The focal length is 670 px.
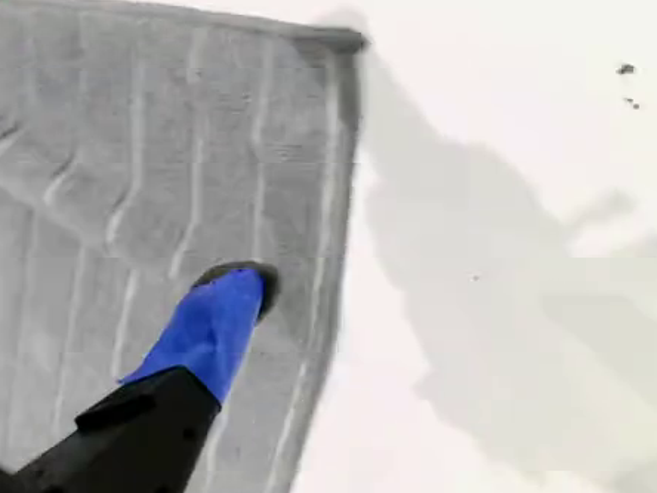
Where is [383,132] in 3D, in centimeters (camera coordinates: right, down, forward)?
(1.5, -3.1, 17.9)

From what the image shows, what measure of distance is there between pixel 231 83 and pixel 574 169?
9.1 centimetres

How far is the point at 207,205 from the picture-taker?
19.1cm

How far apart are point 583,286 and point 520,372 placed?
0.03 metres

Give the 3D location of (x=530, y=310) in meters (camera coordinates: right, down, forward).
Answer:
(0.053, 0.016, 0.177)

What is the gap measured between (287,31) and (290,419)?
0.386 ft

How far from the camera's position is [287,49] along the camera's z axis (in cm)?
17.5

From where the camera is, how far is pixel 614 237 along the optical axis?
0.16 metres

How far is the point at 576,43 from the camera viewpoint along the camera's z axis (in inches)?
6.06

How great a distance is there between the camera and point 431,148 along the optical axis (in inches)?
6.89

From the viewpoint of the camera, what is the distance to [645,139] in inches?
6.08

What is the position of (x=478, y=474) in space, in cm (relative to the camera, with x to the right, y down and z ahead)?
(4.3, 6.5, 19.9)

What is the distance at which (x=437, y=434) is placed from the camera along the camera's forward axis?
201mm

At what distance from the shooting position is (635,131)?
0.508ft

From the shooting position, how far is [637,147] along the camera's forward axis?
6.13 inches

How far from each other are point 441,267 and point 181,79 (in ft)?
0.29

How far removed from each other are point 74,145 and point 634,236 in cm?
15.9

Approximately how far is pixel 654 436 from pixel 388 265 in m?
0.08
